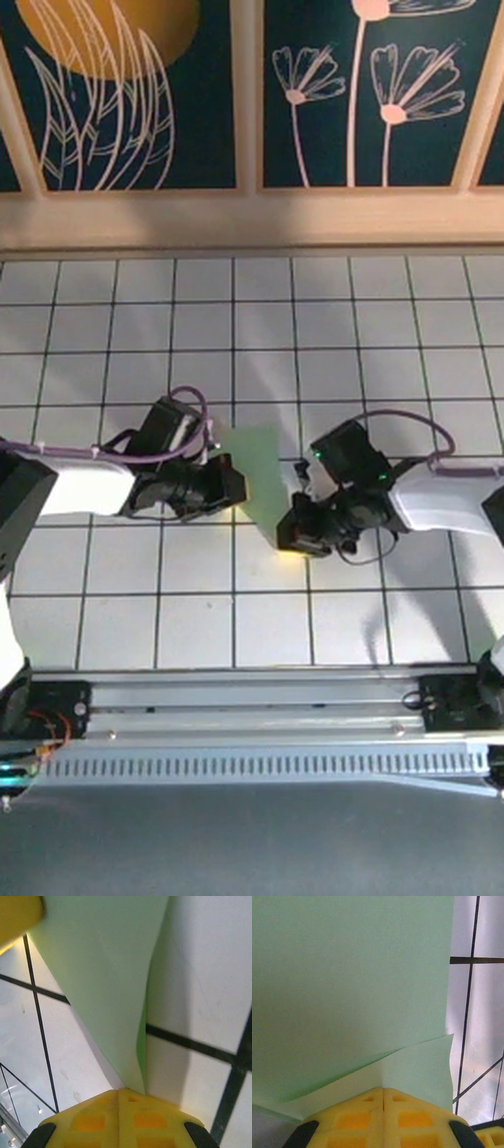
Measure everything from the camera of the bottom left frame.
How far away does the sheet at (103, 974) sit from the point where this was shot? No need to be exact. about 7 centimetres
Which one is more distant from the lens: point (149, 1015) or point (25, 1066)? point (25, 1066)
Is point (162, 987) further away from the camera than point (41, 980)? no
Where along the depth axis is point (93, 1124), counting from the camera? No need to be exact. about 7 centimetres
